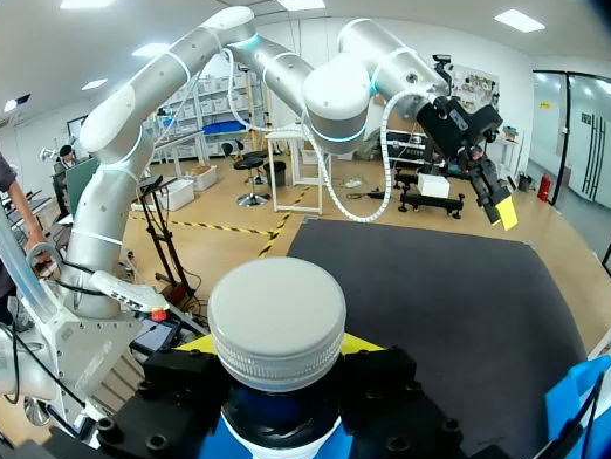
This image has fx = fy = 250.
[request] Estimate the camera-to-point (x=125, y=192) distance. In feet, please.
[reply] ~1.3 feet.
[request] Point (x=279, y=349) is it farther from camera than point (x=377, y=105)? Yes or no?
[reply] No.
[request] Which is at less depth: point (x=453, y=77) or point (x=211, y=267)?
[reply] Point (x=211, y=267).
